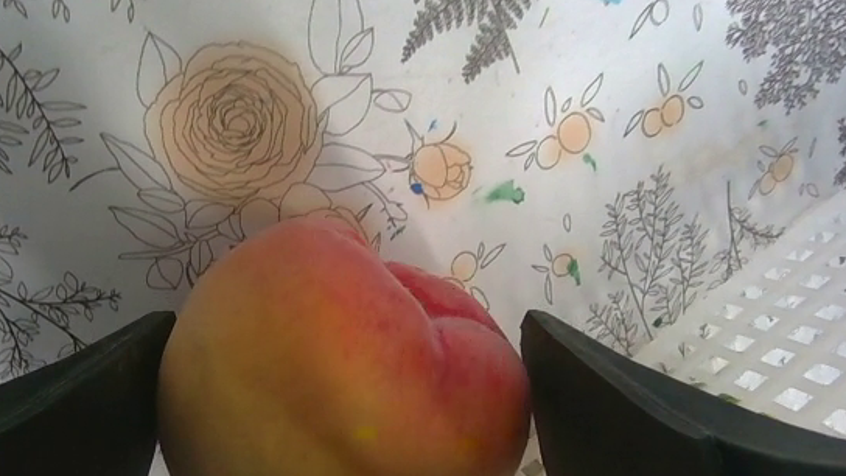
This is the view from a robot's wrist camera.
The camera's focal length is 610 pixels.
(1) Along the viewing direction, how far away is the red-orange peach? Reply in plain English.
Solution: In camera coordinates, the red-orange peach has a depth of 10.0 cm.
